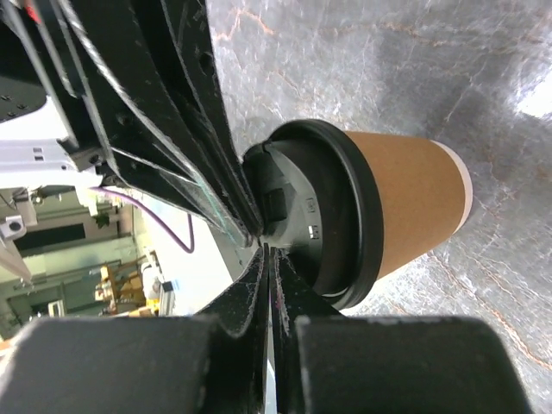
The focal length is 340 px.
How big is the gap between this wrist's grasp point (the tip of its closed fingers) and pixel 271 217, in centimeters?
1.7

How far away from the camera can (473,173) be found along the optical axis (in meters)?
0.176

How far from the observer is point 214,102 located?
0.149m

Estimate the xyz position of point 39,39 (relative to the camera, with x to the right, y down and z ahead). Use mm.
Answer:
(-94, -67, 133)

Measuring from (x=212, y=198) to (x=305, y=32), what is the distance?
0.623ft

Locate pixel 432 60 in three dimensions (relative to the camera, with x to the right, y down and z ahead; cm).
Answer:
(8.7, -8.1, 18.5)

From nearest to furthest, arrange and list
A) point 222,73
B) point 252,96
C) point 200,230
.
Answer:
point 252,96 < point 222,73 < point 200,230

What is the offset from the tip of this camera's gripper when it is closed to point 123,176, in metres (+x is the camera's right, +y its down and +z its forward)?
(-0.077, -0.037, 0.026)

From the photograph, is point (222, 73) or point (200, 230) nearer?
point (222, 73)

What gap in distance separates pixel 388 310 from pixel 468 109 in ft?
0.479

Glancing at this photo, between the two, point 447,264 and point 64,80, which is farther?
point 447,264

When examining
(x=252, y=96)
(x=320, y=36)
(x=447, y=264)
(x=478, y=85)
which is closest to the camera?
(x=478, y=85)

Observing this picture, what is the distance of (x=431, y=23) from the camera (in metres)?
0.182

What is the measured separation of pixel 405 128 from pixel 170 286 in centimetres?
79.9

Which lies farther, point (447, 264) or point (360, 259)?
point (447, 264)

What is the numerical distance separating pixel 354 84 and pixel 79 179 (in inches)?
14.46

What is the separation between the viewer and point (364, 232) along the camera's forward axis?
0.123 m

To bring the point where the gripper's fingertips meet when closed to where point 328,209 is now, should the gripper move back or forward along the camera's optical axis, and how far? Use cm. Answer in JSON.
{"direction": "back", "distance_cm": 2.7}

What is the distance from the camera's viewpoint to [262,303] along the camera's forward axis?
9.0 cm

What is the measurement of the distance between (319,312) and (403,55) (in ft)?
0.585

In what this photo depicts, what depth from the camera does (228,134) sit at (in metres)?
0.152

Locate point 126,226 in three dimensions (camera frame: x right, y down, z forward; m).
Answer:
(-2.376, 0.299, 5.397)

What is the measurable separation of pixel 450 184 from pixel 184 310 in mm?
776

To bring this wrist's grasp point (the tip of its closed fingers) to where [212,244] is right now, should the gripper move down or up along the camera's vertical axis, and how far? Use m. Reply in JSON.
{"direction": "down", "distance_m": 0.039}

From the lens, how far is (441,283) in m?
0.204

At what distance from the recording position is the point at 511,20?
5.92 inches

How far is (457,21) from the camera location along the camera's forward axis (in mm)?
170
